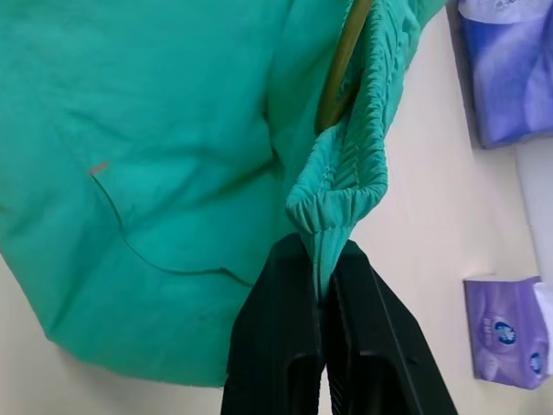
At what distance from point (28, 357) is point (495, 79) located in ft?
1.869

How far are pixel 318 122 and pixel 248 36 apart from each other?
0.118 metres

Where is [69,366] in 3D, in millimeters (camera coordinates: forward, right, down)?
(144, -83, 64)

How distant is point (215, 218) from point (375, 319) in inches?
5.07

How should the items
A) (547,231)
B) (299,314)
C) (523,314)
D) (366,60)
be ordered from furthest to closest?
(547,231)
(523,314)
(366,60)
(299,314)

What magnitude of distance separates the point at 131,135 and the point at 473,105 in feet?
1.677

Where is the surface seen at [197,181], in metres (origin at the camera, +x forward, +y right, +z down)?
(0.185, -0.040, -0.013)

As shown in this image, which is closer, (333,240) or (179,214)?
(333,240)

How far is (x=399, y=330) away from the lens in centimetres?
6.4

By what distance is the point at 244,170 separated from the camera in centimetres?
19.4

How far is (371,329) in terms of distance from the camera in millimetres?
62

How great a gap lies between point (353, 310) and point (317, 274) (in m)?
0.010

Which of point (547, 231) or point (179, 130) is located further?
point (547, 231)

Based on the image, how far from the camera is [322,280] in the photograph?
72 millimetres

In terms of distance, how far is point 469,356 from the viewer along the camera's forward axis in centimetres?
43.0

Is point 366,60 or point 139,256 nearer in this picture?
point 366,60

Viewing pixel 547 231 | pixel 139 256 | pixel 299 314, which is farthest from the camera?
pixel 547 231

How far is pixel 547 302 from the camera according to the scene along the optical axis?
42.5cm

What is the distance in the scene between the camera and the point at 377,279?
72mm

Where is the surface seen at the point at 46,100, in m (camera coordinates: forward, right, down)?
(0.150, -0.096, -0.045)

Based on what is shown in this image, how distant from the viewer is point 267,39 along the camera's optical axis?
0.639 ft

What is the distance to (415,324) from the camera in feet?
0.218

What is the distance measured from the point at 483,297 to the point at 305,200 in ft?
1.458
